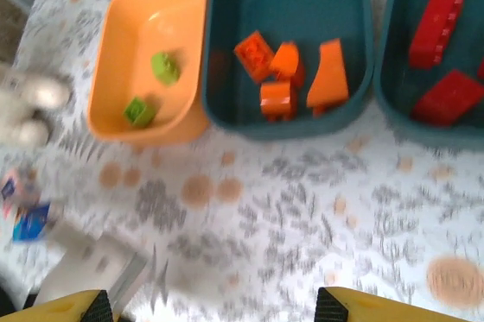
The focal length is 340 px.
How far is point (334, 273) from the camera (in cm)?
30.8
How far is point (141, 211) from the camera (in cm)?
43.3
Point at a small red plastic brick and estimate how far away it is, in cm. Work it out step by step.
Pixel: (455, 94)
Endpoints: (433, 86), (460, 116)
Size in the image = sqrt((460 - 433)^2 + (116 - 86)^2) = 40 px
Physical size: about 3.4 cm
Depth = focal length * physical size / size in the image = 340 * 3.4 / 40 = 28.9 cm
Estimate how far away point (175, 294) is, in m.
0.378
